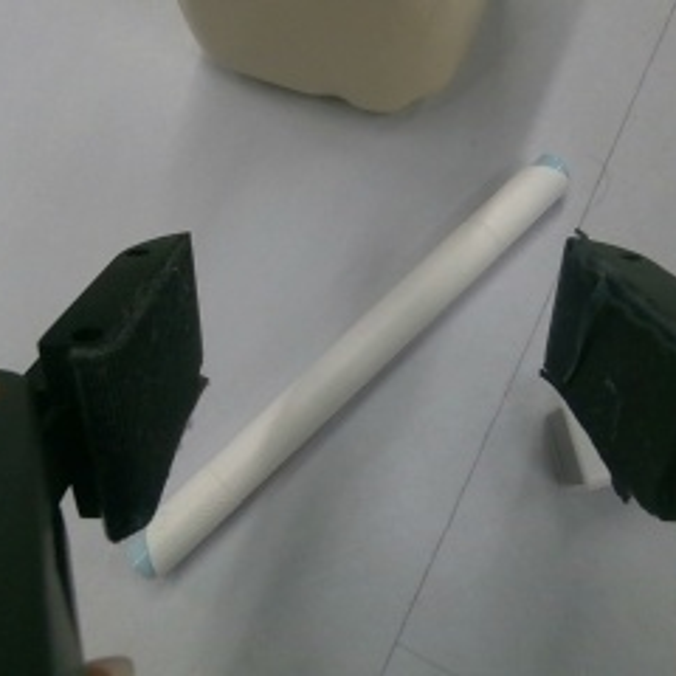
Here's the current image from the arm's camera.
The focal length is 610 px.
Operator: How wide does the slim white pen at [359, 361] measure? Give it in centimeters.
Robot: Roughly 1.3 cm.
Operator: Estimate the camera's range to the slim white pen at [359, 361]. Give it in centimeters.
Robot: Roughly 15.1 cm.
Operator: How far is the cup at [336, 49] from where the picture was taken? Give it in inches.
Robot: Roughly 6.0 in.
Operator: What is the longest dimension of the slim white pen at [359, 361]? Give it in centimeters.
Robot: Roughly 14.6 cm.
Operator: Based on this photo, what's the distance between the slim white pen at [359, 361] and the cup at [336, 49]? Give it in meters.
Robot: Roughly 0.079 m.
